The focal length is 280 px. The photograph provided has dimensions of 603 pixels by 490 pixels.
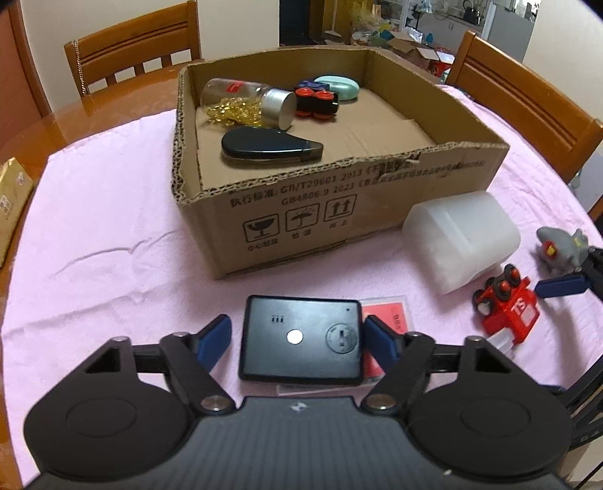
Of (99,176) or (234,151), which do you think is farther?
(99,176)

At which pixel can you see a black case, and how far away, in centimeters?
(267, 145), 21.9 centimeters

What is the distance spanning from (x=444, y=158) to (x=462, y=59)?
0.559m

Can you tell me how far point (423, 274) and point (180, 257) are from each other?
0.179m

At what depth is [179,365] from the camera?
0.248ft

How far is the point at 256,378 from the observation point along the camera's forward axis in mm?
129

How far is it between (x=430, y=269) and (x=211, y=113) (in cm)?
25.8

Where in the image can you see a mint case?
(339, 87)

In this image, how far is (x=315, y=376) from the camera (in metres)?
0.129

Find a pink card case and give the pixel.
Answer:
(384, 316)

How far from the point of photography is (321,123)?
0.276 m

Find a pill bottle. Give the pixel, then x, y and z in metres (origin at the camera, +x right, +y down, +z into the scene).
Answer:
(245, 101), at (-0.051, -0.145, 0.237)

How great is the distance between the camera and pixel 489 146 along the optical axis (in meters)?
0.163

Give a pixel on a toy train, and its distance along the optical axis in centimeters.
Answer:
[316, 101], 26.3 centimeters

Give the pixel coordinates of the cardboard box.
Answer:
(339, 210)

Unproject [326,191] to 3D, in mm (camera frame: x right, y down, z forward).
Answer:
(15, -34, 149)

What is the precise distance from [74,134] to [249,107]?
0.313 metres

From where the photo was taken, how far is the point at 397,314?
0.165 m

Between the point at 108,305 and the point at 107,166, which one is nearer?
the point at 108,305

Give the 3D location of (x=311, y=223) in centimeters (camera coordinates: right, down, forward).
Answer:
(0.8, -1.8, 16.8)

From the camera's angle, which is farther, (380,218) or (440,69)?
(440,69)

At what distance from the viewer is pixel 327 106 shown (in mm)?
267

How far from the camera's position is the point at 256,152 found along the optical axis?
8.47 inches
